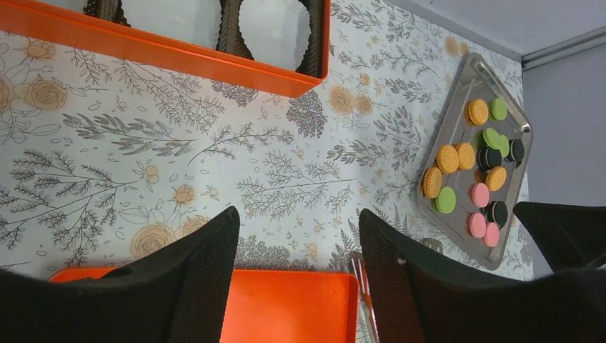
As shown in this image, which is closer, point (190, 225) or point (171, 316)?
point (171, 316)

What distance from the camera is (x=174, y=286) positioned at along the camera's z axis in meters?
0.074

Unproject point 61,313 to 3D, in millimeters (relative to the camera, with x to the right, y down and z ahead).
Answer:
(-35, 20, 44)

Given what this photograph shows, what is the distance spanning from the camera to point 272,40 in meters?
0.372

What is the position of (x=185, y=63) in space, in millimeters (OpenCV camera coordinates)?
(-118, -110, 302)

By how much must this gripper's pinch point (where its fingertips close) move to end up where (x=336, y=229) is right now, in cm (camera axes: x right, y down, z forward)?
(4.3, 5.2, 25.2)

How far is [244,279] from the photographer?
0.336 meters

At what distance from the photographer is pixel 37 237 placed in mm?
252

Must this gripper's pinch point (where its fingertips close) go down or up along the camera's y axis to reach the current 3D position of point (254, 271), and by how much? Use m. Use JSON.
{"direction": "down", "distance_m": 0.087}

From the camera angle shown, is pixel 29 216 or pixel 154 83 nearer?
pixel 29 216

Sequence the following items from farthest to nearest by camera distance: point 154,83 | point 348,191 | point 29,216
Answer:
point 348,191 → point 154,83 → point 29,216

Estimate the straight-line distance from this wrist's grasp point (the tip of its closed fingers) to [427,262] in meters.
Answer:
0.075

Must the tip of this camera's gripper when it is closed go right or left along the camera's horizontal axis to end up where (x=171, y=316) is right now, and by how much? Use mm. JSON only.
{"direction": "left", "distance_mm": 30}

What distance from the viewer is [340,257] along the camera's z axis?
0.401 m

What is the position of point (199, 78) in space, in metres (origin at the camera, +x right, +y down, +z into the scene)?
(-0.113, -0.104, 0.330)

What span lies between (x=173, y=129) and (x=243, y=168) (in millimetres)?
83

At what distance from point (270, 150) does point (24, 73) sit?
231 mm

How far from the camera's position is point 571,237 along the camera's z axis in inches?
9.77

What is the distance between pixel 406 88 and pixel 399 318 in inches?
18.08

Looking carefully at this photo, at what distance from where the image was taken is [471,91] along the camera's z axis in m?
0.583

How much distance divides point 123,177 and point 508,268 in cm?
67.5

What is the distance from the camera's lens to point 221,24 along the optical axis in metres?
0.330

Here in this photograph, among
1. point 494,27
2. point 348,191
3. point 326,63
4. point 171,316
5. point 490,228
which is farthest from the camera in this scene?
point 494,27

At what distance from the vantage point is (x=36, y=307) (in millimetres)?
40

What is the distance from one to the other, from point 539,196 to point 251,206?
692 mm

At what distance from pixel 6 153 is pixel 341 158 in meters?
0.336

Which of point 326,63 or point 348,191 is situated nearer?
point 326,63
